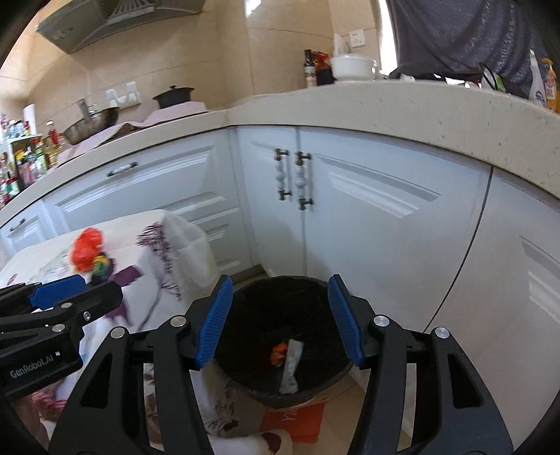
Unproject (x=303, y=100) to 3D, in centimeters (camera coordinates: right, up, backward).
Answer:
(3.4, 19.2, -29.1)

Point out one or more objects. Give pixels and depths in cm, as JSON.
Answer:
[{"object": "round black plastic bin", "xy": [245, 336], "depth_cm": 39.9}, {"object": "pale packet", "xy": [291, 364], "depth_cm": 37.3}]

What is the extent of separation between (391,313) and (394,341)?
0.302 meters

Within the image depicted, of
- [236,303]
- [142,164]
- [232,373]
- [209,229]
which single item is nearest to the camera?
[232,373]

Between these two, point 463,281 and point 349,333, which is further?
point 463,281

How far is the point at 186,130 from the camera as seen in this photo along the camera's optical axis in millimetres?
601

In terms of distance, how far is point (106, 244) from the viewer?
28.4cm

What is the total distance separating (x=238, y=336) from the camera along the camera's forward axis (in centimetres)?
38.5

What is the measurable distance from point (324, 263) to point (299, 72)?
0.794 m

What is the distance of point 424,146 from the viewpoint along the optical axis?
18.1 cm

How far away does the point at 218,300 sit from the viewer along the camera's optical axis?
0.307ft

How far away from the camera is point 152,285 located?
26.2 centimetres

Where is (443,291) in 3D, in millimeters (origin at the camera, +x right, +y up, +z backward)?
(203, -82, -204)

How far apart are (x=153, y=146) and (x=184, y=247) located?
1.297ft

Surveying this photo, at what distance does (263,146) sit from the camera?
1.783 feet

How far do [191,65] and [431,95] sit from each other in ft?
4.188

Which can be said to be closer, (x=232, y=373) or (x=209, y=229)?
(x=232, y=373)

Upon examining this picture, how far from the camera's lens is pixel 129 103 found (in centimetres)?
79.7
